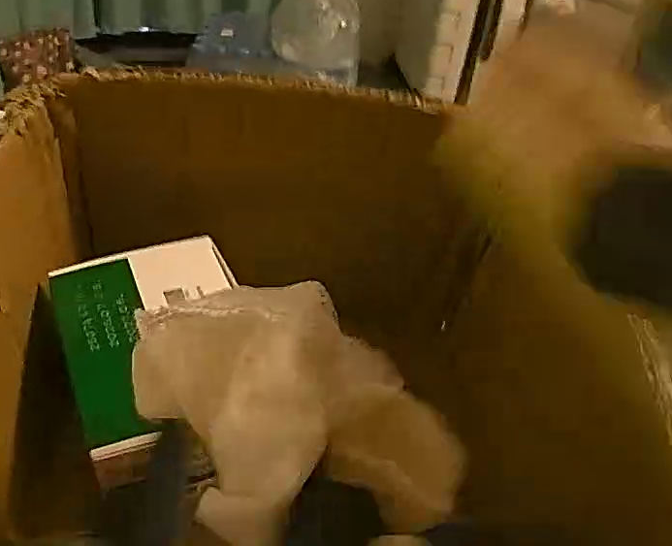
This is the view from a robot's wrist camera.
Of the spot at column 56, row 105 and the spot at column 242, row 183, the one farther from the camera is the spot at column 242, row 183.
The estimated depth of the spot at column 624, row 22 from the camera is 63.6 in.
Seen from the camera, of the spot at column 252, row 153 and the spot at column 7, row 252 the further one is the spot at column 252, row 153.
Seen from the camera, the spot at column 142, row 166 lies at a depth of 9.7 in.
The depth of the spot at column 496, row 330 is 10.7 in.
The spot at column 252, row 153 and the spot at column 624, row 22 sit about 72.0 in from each other.
